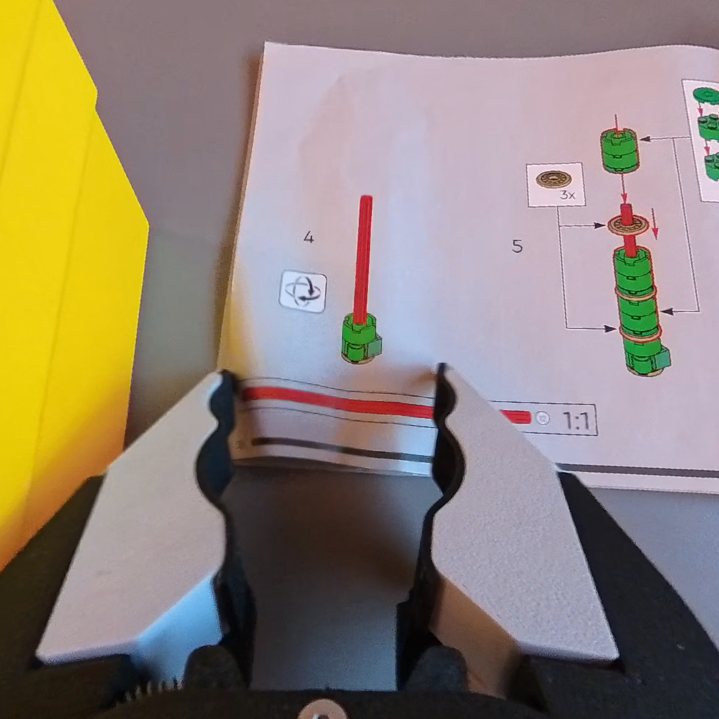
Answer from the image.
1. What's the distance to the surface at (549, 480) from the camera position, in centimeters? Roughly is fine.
9
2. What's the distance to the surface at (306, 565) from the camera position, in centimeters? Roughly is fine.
13
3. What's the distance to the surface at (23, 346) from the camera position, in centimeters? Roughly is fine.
9
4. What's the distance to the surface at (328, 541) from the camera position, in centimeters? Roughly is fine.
13
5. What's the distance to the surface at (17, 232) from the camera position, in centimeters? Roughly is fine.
9
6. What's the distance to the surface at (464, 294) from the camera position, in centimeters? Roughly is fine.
17
